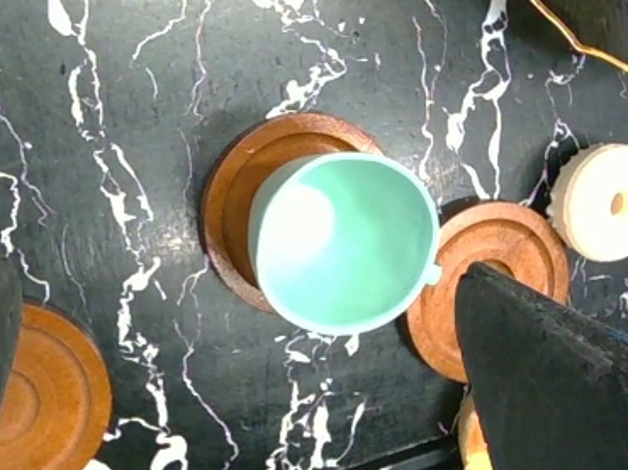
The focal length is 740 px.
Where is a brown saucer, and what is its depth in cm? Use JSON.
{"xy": [496, 235], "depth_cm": 42.7}
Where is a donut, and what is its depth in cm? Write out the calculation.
Position in the image: (606, 201)
Edge pixels: (605, 145), (605, 260)
Apparent size = 260 - 145 = 115 px
True size ≈ 6.8 cm
Depth = focal length * true size / apparent size = 740 * 6.8 / 115 = 43.8 cm
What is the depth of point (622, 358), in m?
0.092
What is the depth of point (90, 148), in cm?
36.3
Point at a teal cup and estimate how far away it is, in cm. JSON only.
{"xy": [342, 211], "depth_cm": 38.9}
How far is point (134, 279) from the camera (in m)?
0.380
